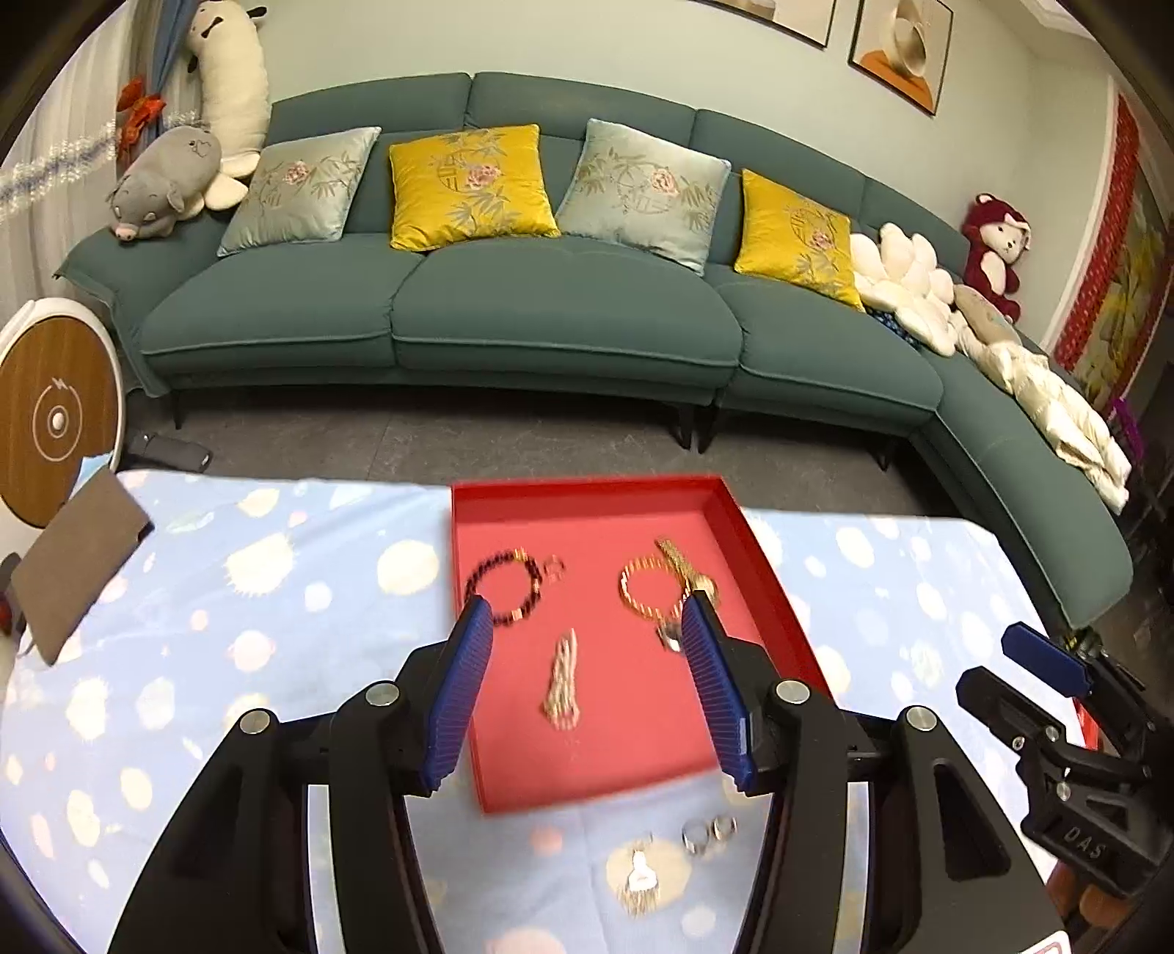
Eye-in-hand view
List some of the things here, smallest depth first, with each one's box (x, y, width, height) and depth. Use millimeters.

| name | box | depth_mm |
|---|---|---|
| silver ring | [682, 819, 30, 38] | 229 |
| silver ring | [710, 815, 27, 28] | 233 |
| beige cord bundle | [542, 629, 38, 102] | 278 |
| red tray | [452, 476, 379, 337] | 285 |
| dark beaded bracelet | [464, 549, 99, 78] | 367 |
| gold wristwatch | [656, 538, 63, 70] | 374 |
| green sofa | [59, 73, 1072, 558] | 812 |
| light green pillow | [217, 127, 164, 130] | 812 |
| yellow pillow | [389, 125, 171, 127] | 904 |
| light green pillow | [556, 119, 175, 155] | 990 |
| yellow pillow | [734, 170, 129, 140] | 1065 |

